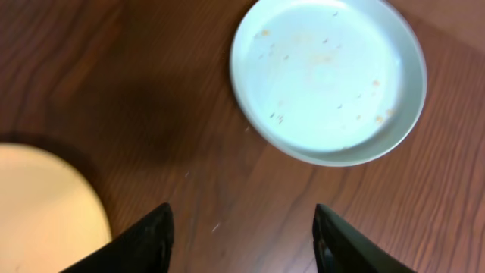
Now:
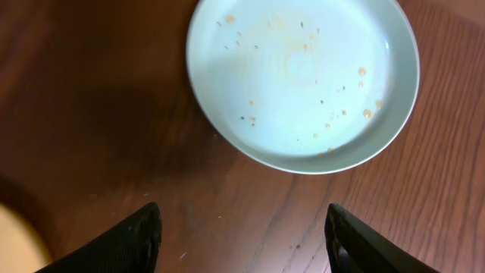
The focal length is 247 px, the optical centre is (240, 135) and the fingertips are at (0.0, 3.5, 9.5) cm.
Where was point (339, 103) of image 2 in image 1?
[354, 109]
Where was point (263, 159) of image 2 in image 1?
[288, 151]
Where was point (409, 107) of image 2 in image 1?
[415, 116]
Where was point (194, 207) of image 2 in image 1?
[227, 188]
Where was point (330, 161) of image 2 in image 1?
[344, 157]
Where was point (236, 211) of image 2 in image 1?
[262, 193]
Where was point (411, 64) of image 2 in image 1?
[419, 79]
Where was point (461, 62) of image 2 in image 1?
[464, 82]
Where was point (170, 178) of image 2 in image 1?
[208, 161]
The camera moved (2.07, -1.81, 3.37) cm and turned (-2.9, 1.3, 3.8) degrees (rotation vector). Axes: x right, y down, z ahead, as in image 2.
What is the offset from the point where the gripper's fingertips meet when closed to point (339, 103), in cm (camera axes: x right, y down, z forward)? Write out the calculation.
Same point in image 1: (354, 109)
Lens distortion: small
Corrected for the turn = (354, 109) rotated by (2.9, -1.3, -3.8) degrees = (346, 89)
Parallax in y = 89 − 103 = -14 px
Pixels from centre = 89 − 135 = -46 px
Depth = (focal length × move down − pixels from centre × move ahead) / parallax = (247 × (-1.81) − (-46) × 3.37) / (-14) = (-447.07 − (-155.02)) / (-14) = -292.05 / (-14) = 20.9 cm
Right of the camera = (x − centre x) × depth / focal length = (339 − 240) × 20.9 / 247 = 8.4 cm
Down from the camera = (y − centre y) × depth / focal length = (103 − 135) × 20.9 / 247 = -2.7 cm
From the fingertips = (right, down, depth) − fingertips = (8.4, -2.7, 20.9) − (0.0, 3.5, 9.5) = (8.4, -6.2, 11.4) cm
Between the fingers? no
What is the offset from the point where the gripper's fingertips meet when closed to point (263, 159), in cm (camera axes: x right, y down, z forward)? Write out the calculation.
Same point in image 1: (288, 151)
Lens distortion: small
Corrected for the turn = (288, 151) rotated by (2.9, -1.3, -3.8) degrees = (283, 135)
Parallax in y = 135 − 159 = -24 px
Pixels from centre = 135 − 135 = 0 px
Depth = (focal length × move down − pixels from centre × move ahead) / parallax = (247 × (-1.81) − 0 × 3.37) / (-24) = (-447.07 − 0) / (-24) = -447.07 / (-24) = 18.6 cm
Right of the camera = (x − centre x) × depth / focal length = (263 − 240) × 18.6 / 247 = 1.7 cm
Down from the camera = (y − centre y) × depth / focal length = (159 − 135) × 18.6 / 247 = 1.8 cm
From the fingertips = (right, down, depth) − fingertips = (1.7, 1.8, 18.6) − (0.0, 3.5, 9.5) = (1.7, -1.7, 9.1) cm
Between the fingers? no
